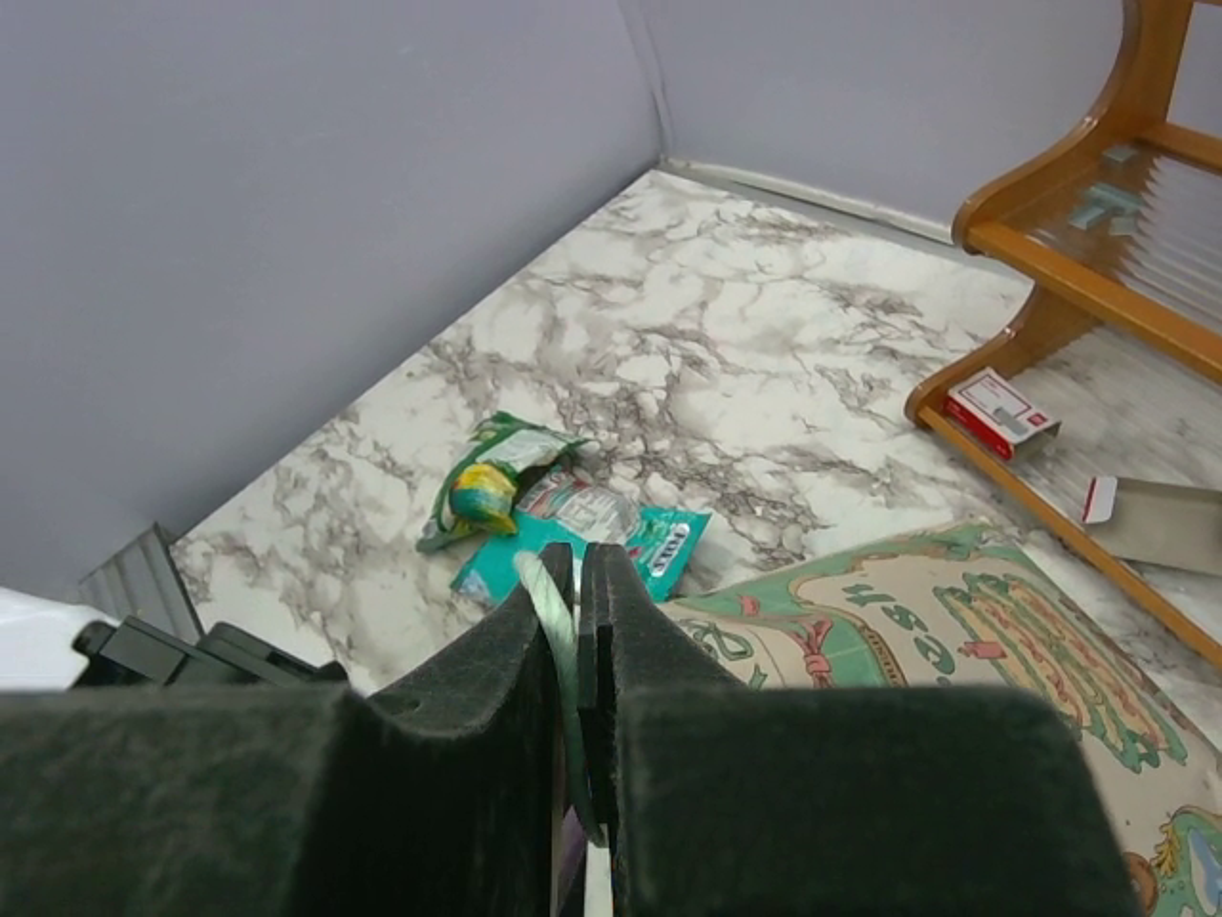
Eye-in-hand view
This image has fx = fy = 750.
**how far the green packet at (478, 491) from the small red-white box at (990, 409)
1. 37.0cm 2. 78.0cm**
1. 37.0cm

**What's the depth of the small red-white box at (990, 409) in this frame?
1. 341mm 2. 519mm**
2. 519mm

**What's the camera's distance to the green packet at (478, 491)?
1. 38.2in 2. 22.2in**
2. 22.2in

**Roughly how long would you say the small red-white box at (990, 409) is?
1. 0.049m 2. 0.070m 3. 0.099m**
2. 0.070m

